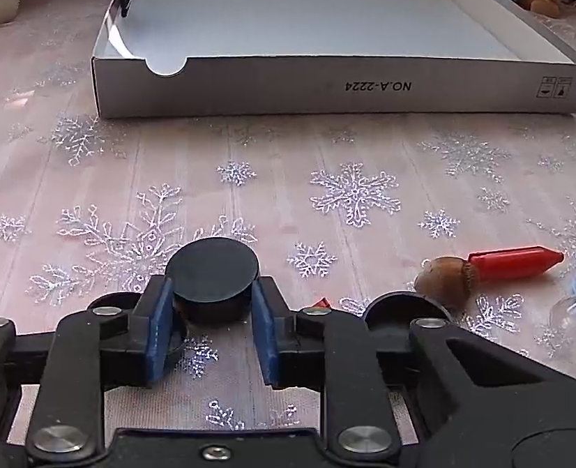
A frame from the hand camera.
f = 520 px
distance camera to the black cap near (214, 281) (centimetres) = 17
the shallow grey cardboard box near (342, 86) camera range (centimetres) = 26
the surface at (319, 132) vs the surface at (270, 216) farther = surface at (319, 132)
